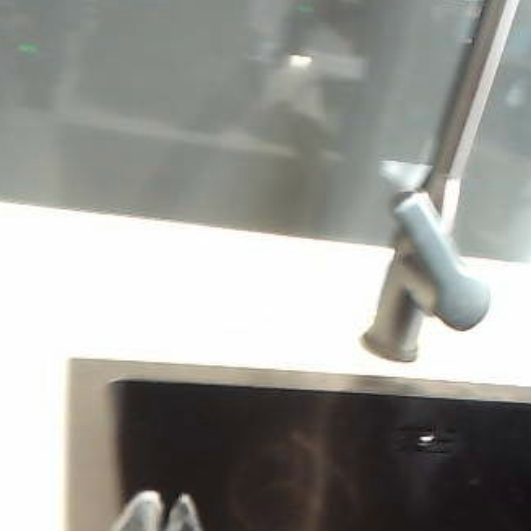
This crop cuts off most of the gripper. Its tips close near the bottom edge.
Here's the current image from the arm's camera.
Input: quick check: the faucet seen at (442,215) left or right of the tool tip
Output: right
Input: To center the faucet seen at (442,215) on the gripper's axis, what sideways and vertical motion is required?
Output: right: 14.9 centimeters, down: 15.9 centimeters
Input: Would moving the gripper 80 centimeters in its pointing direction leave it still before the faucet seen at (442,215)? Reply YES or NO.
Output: NO
